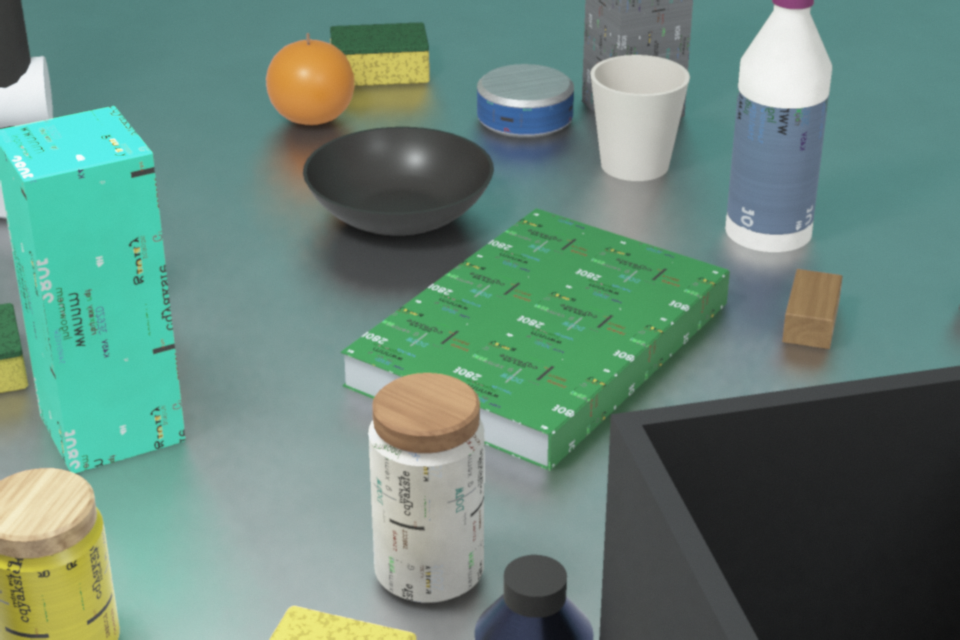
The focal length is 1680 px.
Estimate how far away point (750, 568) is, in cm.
78.7
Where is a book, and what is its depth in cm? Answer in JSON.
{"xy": [545, 330], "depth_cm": 114.5}
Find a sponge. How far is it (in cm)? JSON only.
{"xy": [384, 52], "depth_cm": 153.1}
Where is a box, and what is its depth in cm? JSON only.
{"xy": [93, 285], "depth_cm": 99.7}
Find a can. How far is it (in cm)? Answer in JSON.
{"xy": [525, 100], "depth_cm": 143.9}
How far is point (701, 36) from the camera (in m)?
1.647
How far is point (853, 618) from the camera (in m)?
0.822
